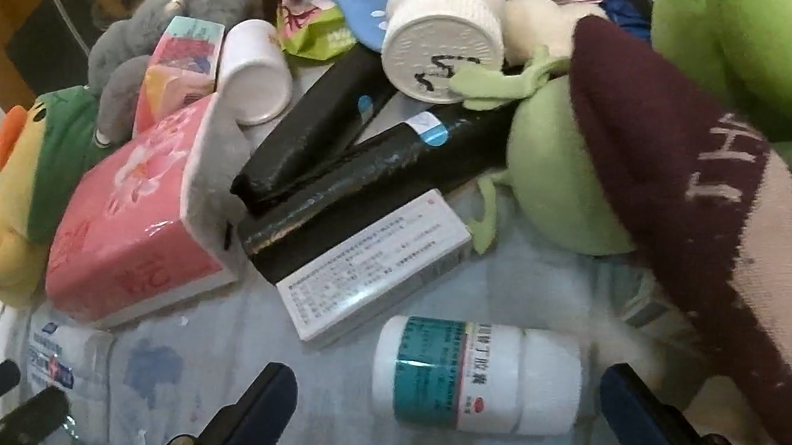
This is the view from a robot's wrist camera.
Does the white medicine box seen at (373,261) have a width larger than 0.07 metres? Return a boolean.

false

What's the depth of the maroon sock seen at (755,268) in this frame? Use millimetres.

48 millimetres

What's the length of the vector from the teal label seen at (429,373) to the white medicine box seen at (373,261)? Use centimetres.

5.0 centimetres

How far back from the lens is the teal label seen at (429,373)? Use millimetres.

95 millimetres

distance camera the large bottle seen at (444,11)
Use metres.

0.103 metres

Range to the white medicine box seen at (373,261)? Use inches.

5.1 inches

